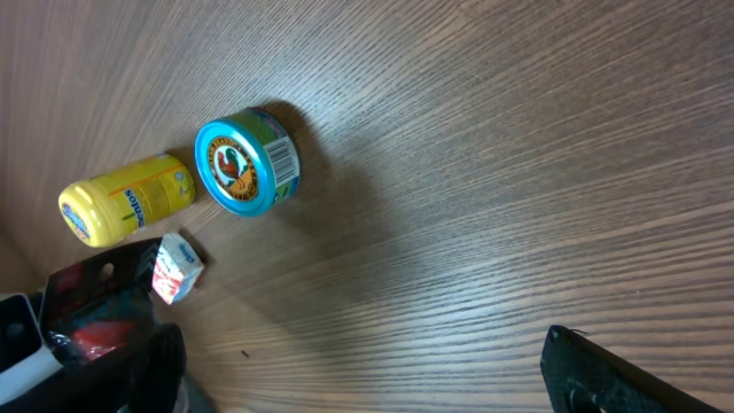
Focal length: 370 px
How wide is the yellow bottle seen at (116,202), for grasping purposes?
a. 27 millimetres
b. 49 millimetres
b.

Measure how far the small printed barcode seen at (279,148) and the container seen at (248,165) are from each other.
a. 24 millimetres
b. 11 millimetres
a.

